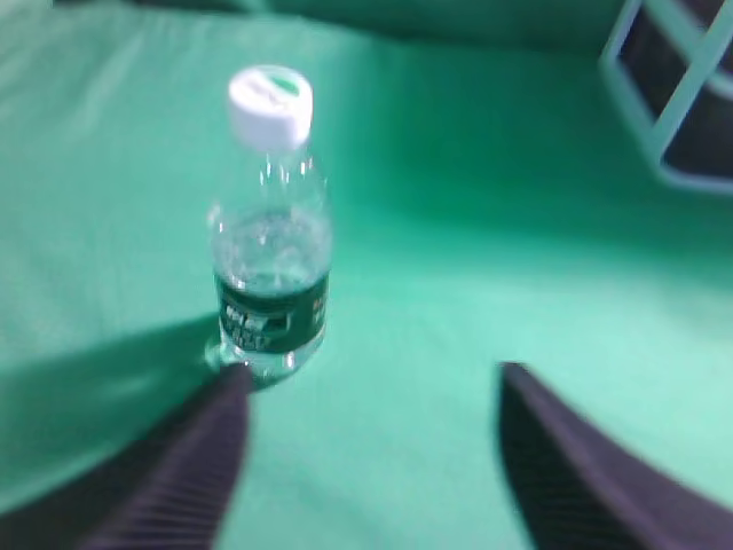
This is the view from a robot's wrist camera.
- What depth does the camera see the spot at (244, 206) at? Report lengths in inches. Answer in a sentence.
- In camera coordinates, the spot at (244, 206) has a depth of 9.7 inches.
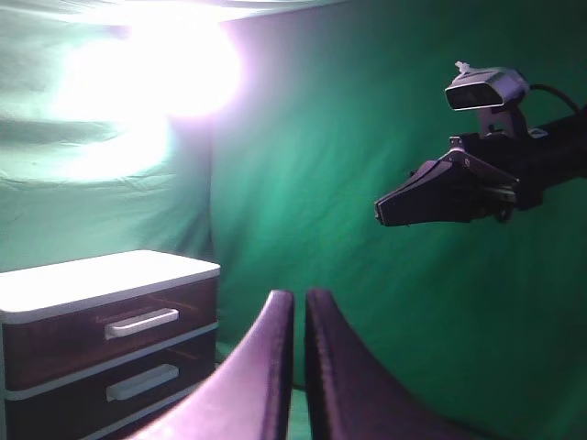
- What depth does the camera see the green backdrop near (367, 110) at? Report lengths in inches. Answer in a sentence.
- In camera coordinates, the green backdrop near (367, 110) has a depth of 31.5 inches.
